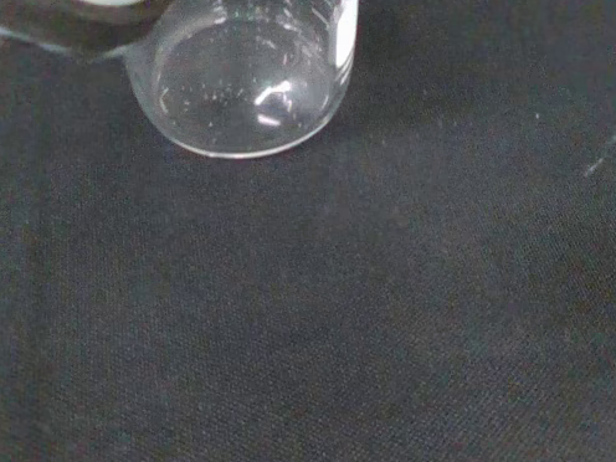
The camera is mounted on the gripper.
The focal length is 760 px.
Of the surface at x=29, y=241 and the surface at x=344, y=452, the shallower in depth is the surface at x=344, y=452.
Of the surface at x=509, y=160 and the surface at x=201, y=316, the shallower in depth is the surface at x=201, y=316.
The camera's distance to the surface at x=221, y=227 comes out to 159 millimetres.
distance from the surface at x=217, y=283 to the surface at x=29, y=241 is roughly 40 millimetres
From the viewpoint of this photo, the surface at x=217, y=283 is 150 millimetres away.
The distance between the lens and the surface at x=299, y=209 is 163 millimetres.
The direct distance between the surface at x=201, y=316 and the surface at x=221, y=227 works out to 21 millimetres.
